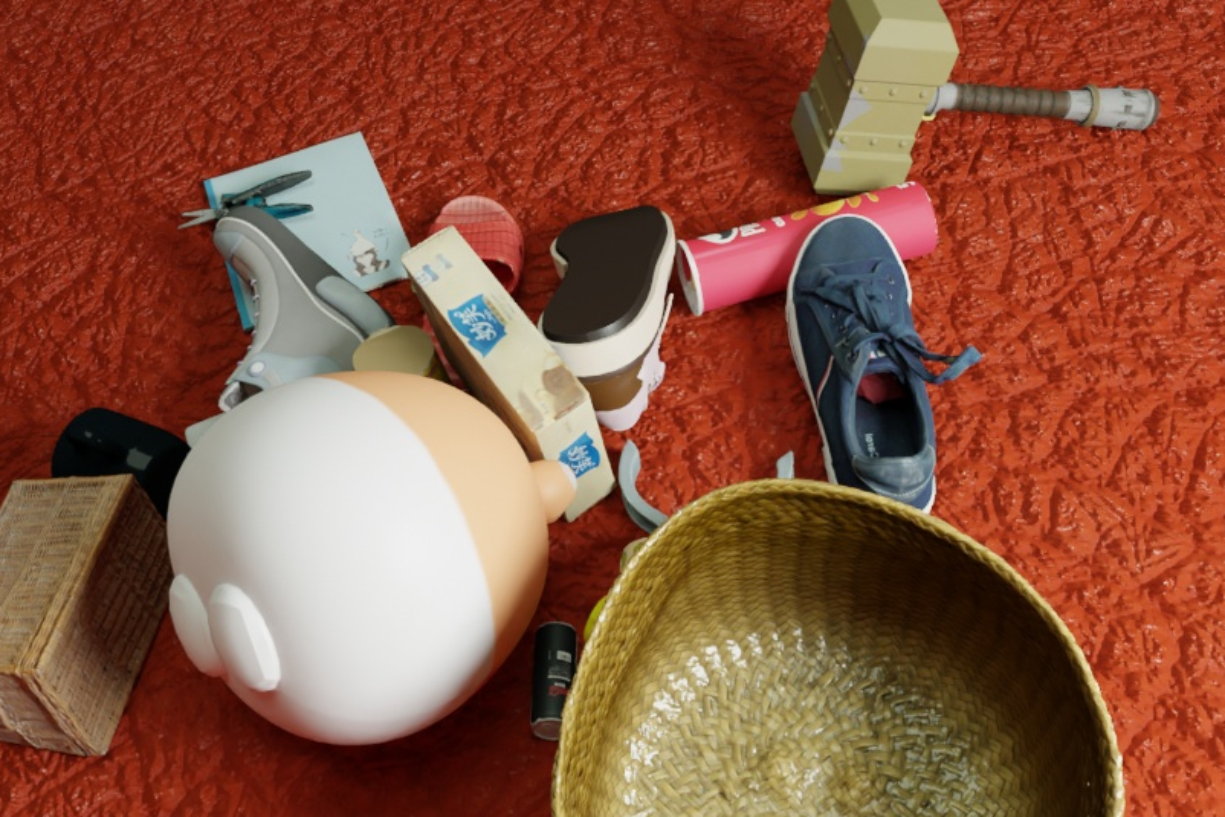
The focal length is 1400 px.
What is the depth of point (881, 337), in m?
1.05
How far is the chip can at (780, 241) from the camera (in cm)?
125.4
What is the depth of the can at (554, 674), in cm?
101.7
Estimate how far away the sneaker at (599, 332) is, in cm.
122.8
